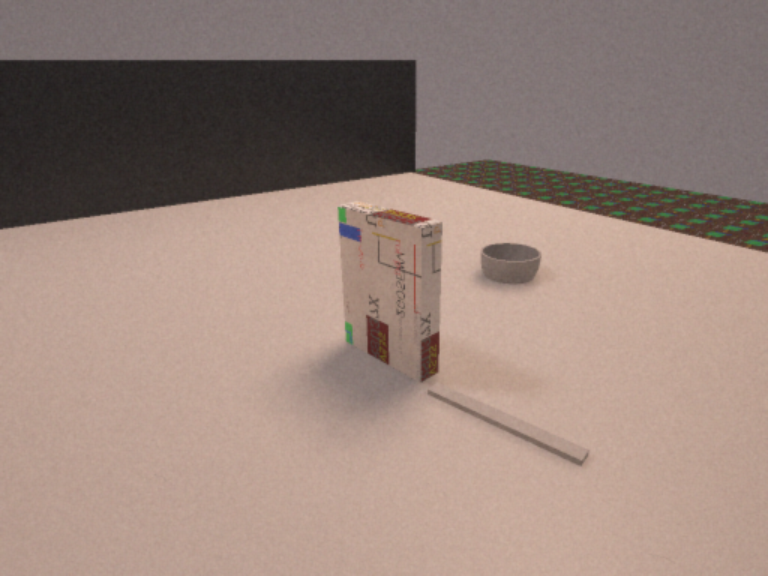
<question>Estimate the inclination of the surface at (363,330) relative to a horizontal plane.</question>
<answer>90°</answer>
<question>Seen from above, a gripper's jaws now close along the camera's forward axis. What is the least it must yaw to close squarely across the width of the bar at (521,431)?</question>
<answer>41°</answer>
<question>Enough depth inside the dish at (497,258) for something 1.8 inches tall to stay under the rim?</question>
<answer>Nope</answer>
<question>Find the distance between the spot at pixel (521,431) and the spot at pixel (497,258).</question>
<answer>10.2 inches</answer>
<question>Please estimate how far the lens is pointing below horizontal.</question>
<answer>23°</answer>
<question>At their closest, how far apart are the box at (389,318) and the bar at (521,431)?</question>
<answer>0.4 inches</answer>
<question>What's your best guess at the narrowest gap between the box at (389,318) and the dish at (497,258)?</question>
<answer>5.9 inches</answer>
